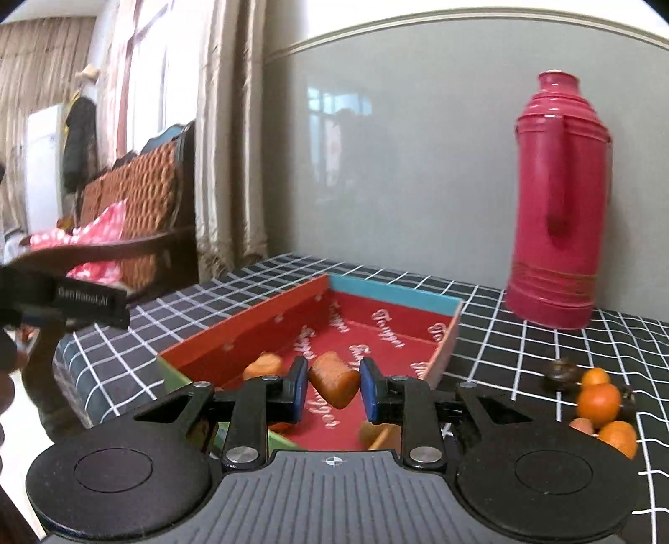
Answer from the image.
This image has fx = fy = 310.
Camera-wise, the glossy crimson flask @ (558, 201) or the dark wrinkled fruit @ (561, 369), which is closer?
The dark wrinkled fruit
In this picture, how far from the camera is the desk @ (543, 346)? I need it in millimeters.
308 millimeters
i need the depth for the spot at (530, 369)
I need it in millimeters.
270 millimeters
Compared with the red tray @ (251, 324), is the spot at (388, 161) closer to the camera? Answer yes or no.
No
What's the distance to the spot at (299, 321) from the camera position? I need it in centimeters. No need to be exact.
34 centimeters
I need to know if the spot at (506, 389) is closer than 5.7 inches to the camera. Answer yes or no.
No
